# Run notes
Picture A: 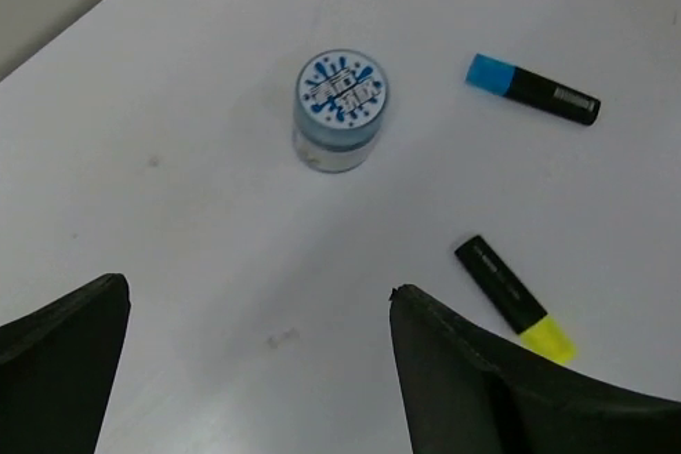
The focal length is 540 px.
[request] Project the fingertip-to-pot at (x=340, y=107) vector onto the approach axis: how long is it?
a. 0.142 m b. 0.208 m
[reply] b. 0.208 m
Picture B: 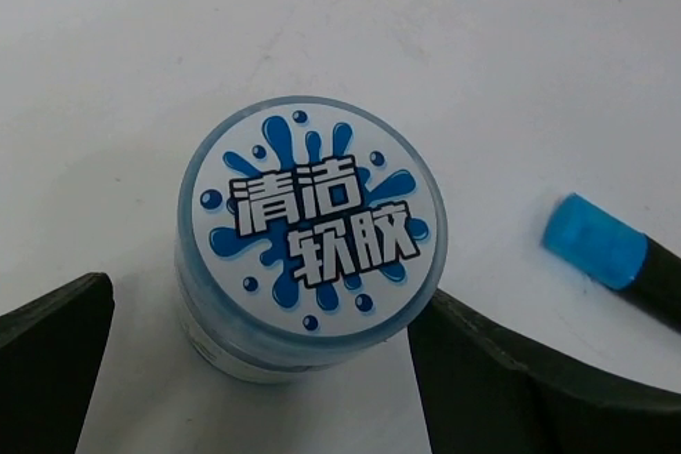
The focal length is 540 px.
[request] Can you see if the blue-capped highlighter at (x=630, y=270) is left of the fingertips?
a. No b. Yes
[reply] a. No
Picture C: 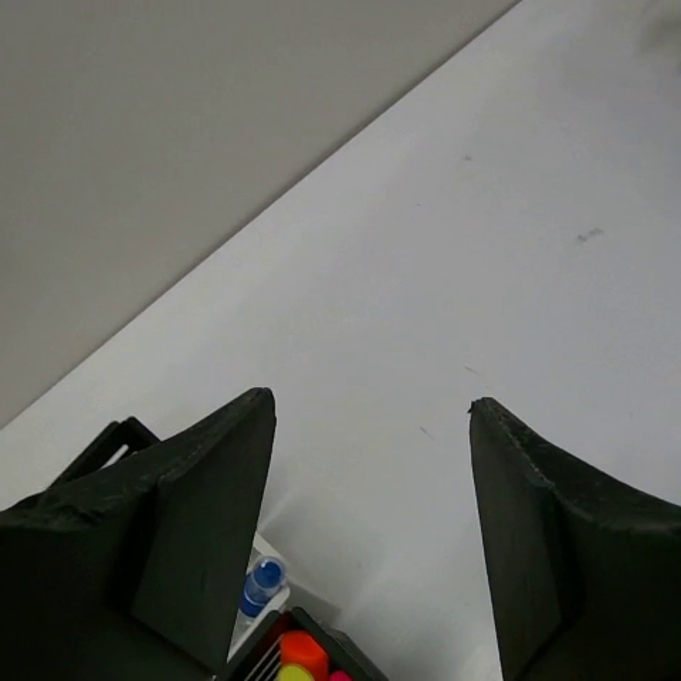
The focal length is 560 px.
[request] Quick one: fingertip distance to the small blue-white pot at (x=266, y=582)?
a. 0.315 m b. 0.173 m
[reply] b. 0.173 m
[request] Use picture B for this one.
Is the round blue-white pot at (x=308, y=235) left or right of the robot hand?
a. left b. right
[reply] b. right
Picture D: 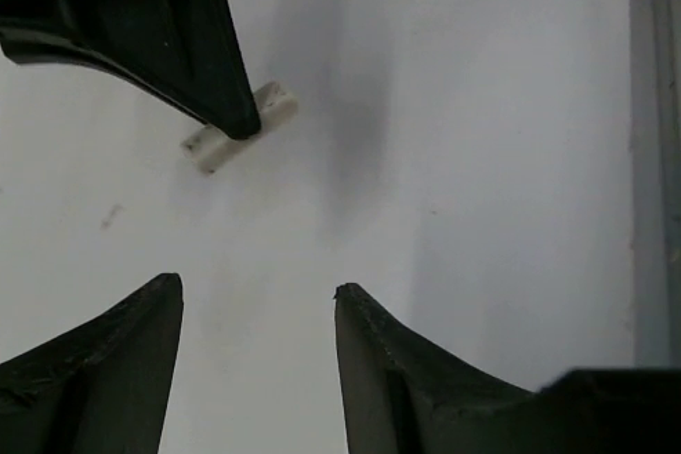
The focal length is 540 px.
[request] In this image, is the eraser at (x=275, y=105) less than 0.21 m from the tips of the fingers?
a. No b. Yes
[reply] b. Yes
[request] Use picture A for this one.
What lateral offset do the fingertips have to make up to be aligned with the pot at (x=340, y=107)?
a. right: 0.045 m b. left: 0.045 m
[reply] a. right: 0.045 m
